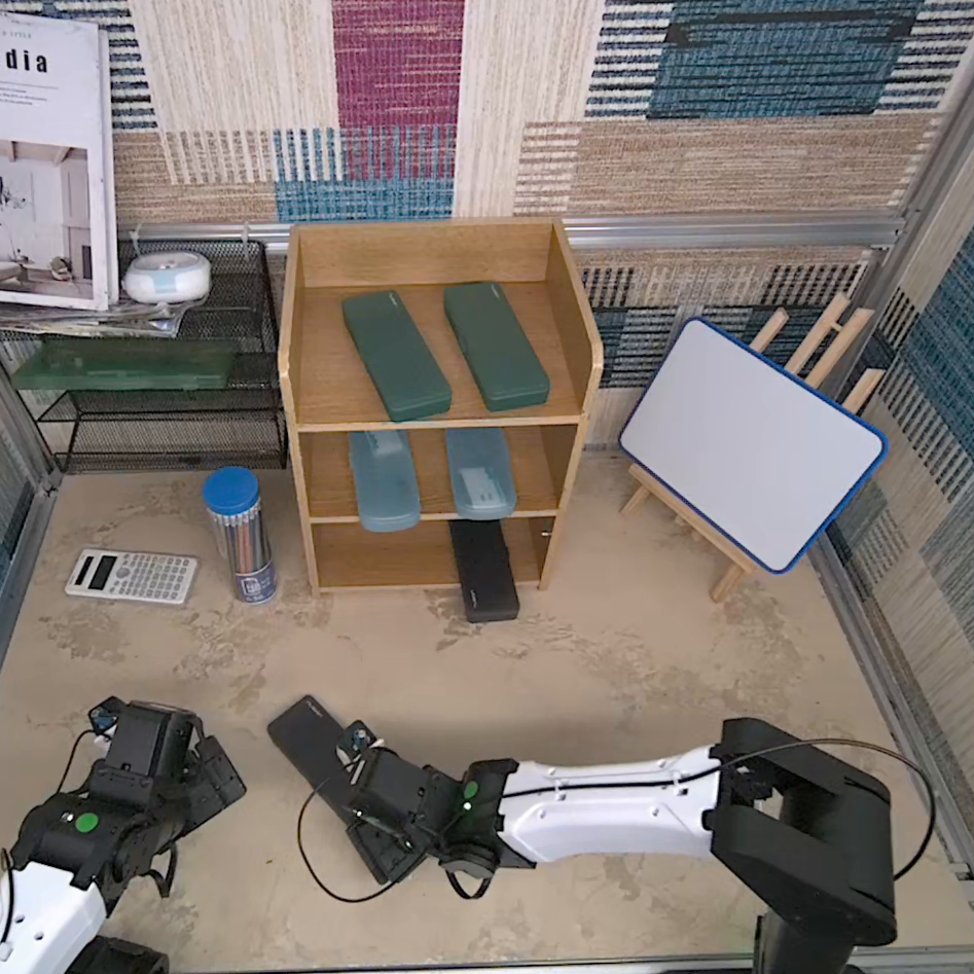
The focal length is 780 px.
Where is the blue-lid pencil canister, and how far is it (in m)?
(232, 496), 0.933 m
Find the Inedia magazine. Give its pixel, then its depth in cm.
(22, 105), 77.2 cm
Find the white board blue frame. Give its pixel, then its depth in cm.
(786, 461), 89.2 cm
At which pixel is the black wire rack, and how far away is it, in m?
(129, 429), 1.211 m
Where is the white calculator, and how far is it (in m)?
(94, 574), 1.085 m
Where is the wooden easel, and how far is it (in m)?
(820, 353), 0.914 m
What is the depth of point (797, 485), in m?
0.897
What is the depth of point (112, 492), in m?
1.205
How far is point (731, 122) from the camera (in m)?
0.878
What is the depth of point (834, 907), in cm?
44.8
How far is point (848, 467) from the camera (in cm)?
89.2
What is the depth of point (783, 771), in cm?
48.4
